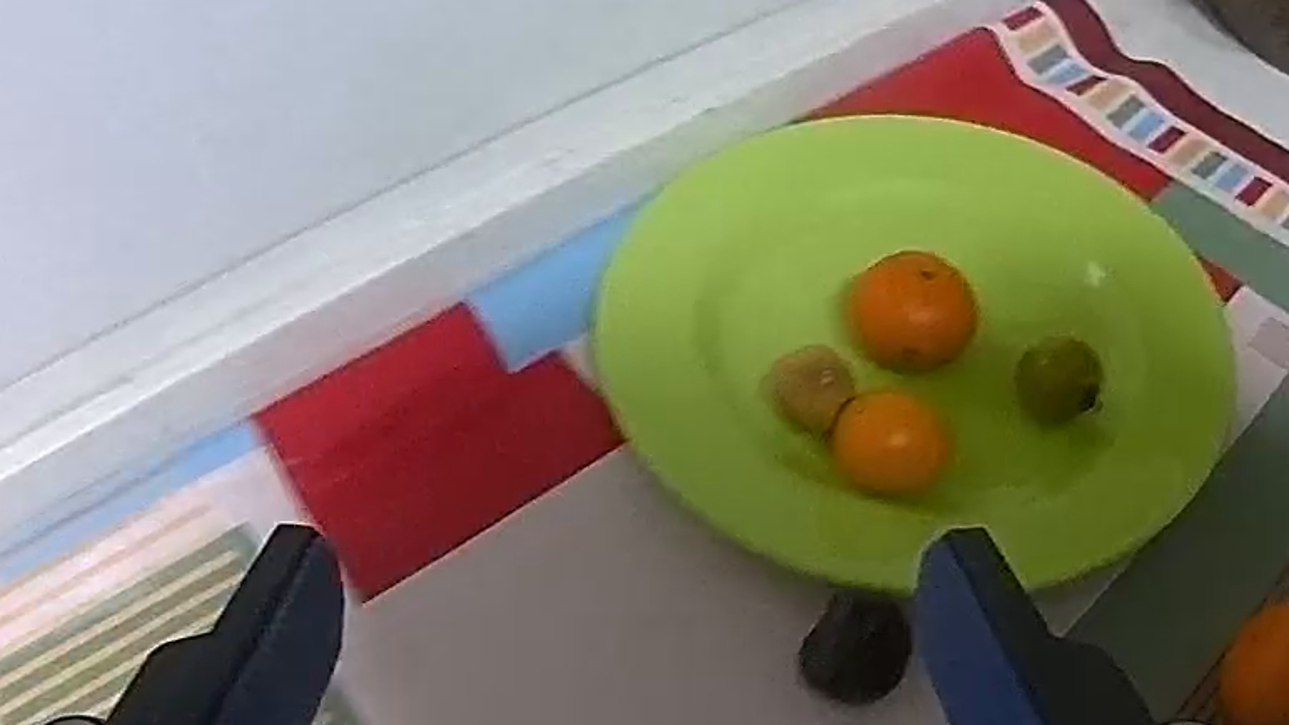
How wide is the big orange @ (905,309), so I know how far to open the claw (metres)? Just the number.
0.040
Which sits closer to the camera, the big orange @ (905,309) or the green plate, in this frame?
big orange
